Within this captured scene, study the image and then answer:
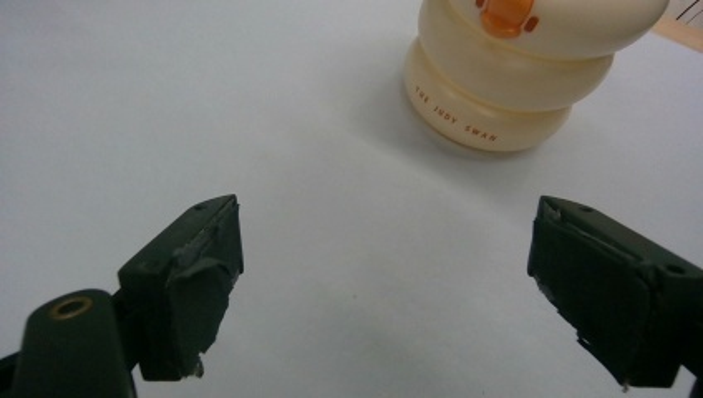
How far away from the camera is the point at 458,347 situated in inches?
6.12

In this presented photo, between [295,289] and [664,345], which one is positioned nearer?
[664,345]

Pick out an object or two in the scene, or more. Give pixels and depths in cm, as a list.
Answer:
- cream pot [516, 75]: 16.7 cm

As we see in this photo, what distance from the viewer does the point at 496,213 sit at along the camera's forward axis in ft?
0.64

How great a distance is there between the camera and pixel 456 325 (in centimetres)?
16.0

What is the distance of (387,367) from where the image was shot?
14.8 centimetres

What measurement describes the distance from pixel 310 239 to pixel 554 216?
0.11 meters

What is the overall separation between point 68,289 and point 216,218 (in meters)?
0.12

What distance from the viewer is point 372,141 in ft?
0.69

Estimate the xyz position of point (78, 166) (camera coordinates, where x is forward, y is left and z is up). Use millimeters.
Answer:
(180, 137, 16)

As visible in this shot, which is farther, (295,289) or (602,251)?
(295,289)

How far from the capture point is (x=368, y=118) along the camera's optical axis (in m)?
0.22

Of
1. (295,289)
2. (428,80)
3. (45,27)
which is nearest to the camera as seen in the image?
(295,289)

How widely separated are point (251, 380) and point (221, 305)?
76mm

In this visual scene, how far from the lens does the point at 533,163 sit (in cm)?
21.4

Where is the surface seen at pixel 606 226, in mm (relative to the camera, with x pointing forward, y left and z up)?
(77, -55, -6)

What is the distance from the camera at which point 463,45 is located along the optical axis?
0.557ft

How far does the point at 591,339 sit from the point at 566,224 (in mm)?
25
